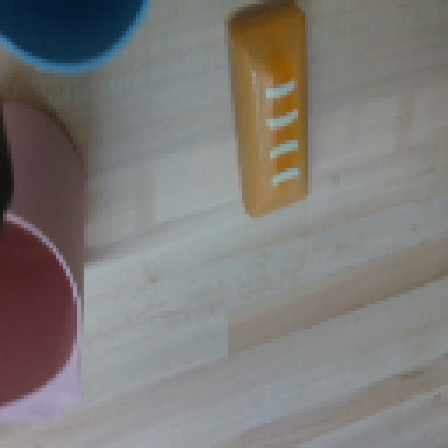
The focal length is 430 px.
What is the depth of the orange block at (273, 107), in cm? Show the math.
Actual size ~ 4.7 cm
Edges: (235, 111), (304, 105)
Size in pixels = sqrt((304 - 235)**2 + (111 - 105)**2) = 69 px
Distance from the camera = focal length * actual size / size in pixels = 430 * 4.7 / 69 = 29.3 cm
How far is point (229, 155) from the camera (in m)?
0.31
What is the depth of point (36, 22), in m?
0.20
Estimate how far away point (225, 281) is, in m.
0.35
